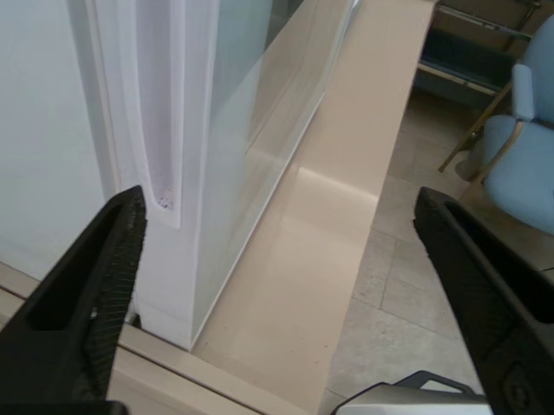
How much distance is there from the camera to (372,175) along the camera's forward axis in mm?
517

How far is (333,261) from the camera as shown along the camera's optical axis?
42.5cm

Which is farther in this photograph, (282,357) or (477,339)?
(282,357)

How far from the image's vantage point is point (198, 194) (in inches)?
7.22

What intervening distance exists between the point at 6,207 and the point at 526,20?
7.957 ft

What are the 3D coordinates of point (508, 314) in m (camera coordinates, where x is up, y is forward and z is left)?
(-0.022, 0.089, -0.047)

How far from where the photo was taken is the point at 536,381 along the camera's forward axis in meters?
0.080

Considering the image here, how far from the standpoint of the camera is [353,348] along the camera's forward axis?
4.463 ft

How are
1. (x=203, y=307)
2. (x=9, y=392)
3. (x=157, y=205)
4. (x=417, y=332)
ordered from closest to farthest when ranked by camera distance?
(x=9, y=392)
(x=157, y=205)
(x=203, y=307)
(x=417, y=332)

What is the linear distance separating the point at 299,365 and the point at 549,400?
0.953ft

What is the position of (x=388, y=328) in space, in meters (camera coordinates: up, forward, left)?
(-0.404, 1.443, -0.370)

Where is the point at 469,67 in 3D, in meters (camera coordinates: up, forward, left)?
(0.659, 2.086, -0.900)

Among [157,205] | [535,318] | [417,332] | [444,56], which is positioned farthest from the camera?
[444,56]

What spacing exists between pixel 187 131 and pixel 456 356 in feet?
5.027

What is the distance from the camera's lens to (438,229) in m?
0.120

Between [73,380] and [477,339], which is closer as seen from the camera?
[73,380]

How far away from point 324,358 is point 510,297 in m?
0.289

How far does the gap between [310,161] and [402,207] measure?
138.5 cm

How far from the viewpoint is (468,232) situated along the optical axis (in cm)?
11.2

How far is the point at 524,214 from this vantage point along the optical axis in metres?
1.439

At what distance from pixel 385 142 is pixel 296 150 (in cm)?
12.5

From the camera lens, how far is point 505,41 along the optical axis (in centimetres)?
215.6

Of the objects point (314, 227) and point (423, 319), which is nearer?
point (314, 227)
